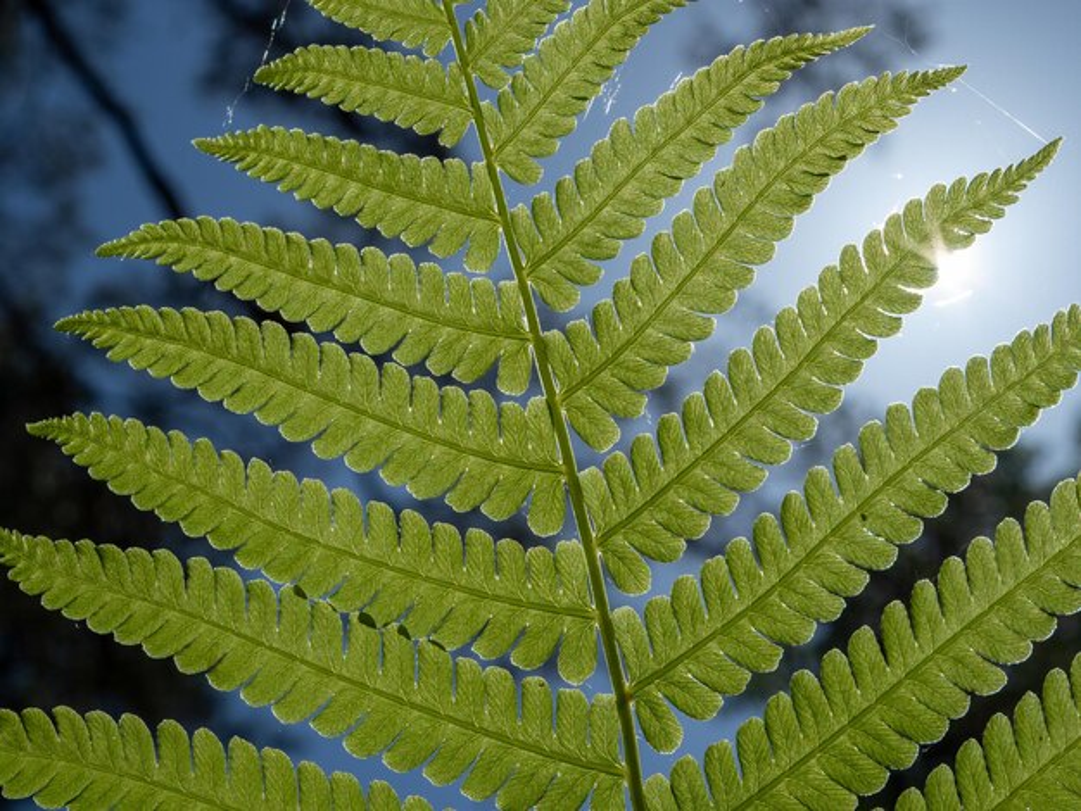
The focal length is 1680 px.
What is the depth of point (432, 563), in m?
0.261
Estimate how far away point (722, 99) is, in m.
0.277
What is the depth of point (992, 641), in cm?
24.2
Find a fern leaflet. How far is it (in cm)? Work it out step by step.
Pixel: (353, 544)
Endpoints: (31, 430), (591, 637)
Span in pixels = sqrt((591 - 31)^2 + (637 - 430)^2) = 597 px
Physical span ≈ 9.3 cm
Depth = focal length * physical span / span in pixels = 1680 * 9.3 / 597 = 26.2 cm
